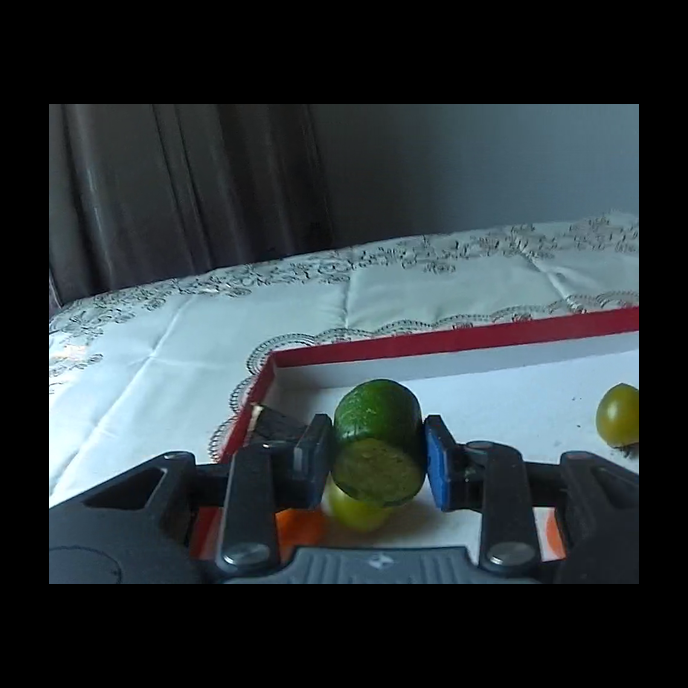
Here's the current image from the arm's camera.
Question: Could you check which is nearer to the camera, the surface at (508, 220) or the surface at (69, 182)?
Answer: the surface at (69, 182)

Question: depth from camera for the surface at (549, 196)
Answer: 1.027 metres

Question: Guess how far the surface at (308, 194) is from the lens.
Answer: 1.277 metres

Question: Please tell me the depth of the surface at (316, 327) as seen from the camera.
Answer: 0.419 metres

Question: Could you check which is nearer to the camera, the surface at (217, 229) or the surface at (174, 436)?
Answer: the surface at (174, 436)

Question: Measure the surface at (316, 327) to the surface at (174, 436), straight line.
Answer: 0.169 metres

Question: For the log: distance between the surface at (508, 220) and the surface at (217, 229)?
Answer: 0.737 metres

